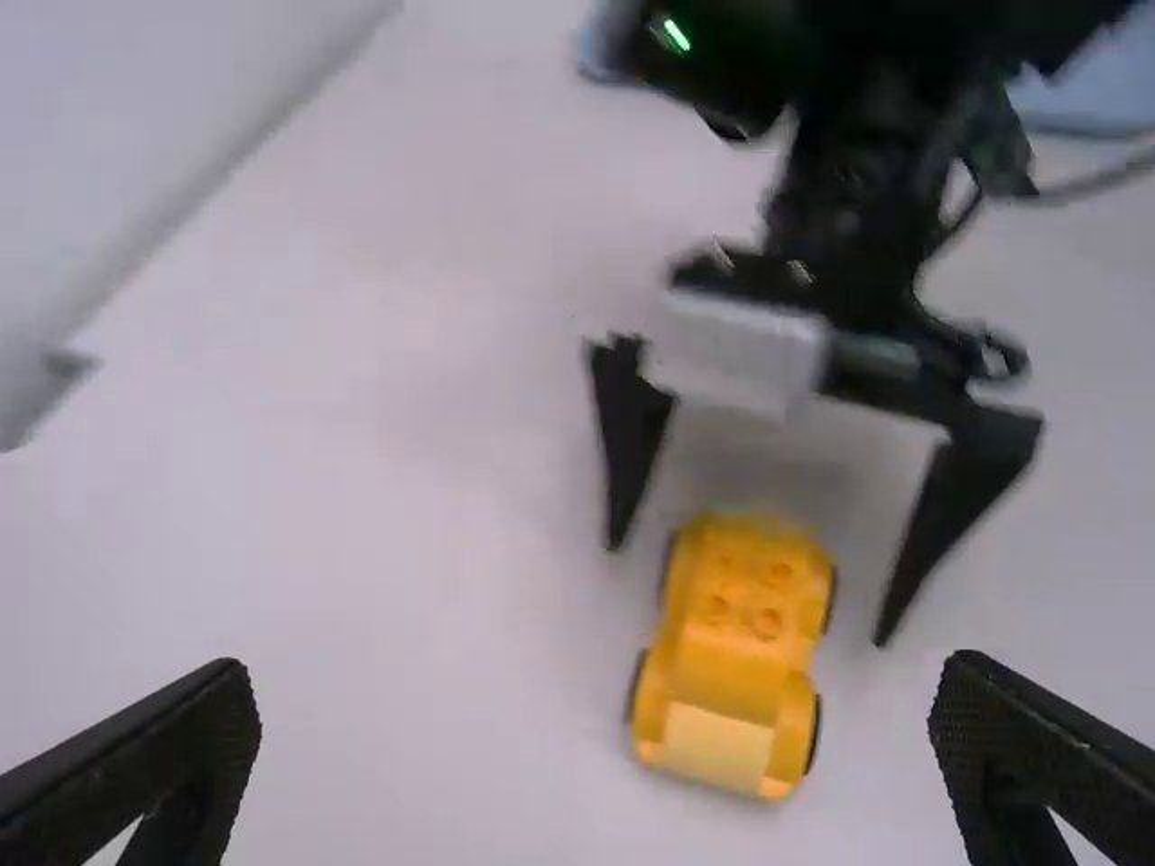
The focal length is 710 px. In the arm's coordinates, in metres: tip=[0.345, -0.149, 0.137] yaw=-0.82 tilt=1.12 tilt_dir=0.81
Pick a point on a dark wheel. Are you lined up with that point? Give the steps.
Dark wheel: pixel (816, 735)
Spot straight below the gripper: (666, 864)
Gap right in the picture: about 0.053 m
Gap up in the picture: about 0.037 m
Picture right, in the arm's axes = (cos(yaw), sin(yaw)) = (cos(-0.82), sin(-0.82)) = (0.682, -0.731)
Picture up, in the arm's axes = (-sin(yaw), cos(yaw)) = (0.731, 0.682)
Move = gap right * picture right + gap up * picture up = 0.053 * (0.682, -0.731) + 0.037 * (0.731, 0.682) = (0.063, -0.014) m
Target = tip + move = (0.345, -0.149) + (0.063, -0.014) = (0.408, -0.163) m
Length of the move = sqrt(0.063^2 + (-0.014)^2) = 0.065 m
Lined up (within 0.02 m)? 0.065 >= 0.02, so no
